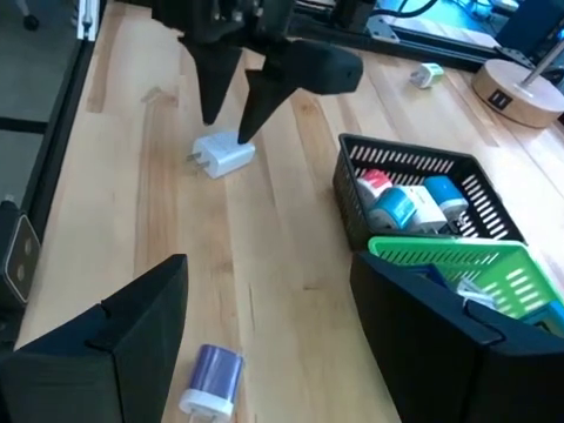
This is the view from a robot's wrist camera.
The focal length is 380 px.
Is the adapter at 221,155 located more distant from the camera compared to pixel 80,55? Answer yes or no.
no
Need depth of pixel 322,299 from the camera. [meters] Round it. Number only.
0.31
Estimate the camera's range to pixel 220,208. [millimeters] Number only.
332
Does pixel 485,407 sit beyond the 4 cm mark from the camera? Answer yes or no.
yes
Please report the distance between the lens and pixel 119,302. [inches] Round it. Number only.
3
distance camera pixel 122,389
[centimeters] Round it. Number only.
6
